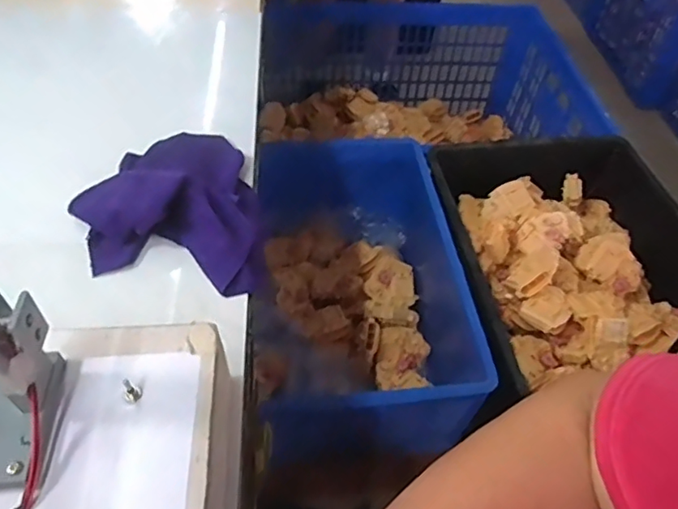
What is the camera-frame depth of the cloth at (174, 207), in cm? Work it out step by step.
Edge pixels: (68, 209), (259, 209)
Physical span parallel to the image plane: about 16.1 cm
Span in the image = 259 - 68 = 191 px
Focal length: about 540 px
Depth = focal length * physical span / span in the image = 540 * 16.1 / 191 = 45.5 cm
